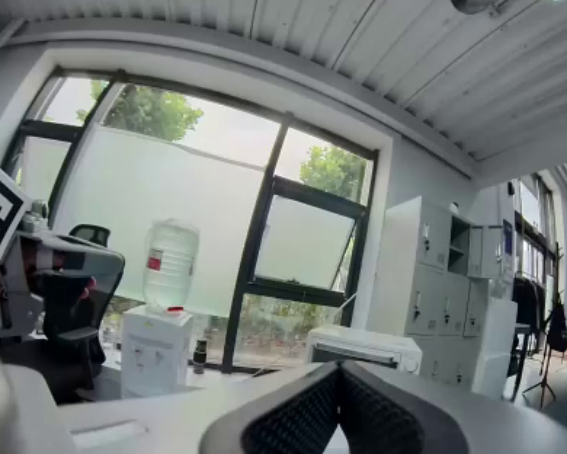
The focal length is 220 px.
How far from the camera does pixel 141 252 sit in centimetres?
159.5

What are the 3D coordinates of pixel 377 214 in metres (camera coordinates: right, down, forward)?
(0.763, -0.116, 1.714)

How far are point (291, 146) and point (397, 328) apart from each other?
1.670 metres

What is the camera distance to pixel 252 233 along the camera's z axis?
1.656 metres

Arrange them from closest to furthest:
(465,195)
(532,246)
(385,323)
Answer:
(385,323), (465,195), (532,246)

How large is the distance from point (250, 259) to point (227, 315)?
0.453 meters

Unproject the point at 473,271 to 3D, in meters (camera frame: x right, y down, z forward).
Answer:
(1.314, 0.286, 1.159)

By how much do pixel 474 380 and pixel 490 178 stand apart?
6.655ft

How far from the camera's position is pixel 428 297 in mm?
1092

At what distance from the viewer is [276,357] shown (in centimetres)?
161.6

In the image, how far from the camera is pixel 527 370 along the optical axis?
1504 millimetres

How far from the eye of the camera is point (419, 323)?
1.049 meters

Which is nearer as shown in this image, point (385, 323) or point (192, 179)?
point (385, 323)

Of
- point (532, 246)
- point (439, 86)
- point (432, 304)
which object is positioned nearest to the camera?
point (432, 304)

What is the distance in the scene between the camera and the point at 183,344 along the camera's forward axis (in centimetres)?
105.0

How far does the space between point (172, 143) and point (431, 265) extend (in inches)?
83.95

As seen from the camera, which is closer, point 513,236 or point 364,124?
point 364,124

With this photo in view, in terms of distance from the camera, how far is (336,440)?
0.440m

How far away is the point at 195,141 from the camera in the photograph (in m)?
1.814

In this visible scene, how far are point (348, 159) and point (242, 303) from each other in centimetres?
157.4

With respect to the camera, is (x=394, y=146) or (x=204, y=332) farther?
(x=394, y=146)

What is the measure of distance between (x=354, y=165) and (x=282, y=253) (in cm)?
107.9

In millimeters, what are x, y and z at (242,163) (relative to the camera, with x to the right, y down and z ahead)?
(-342, -511, 1831)
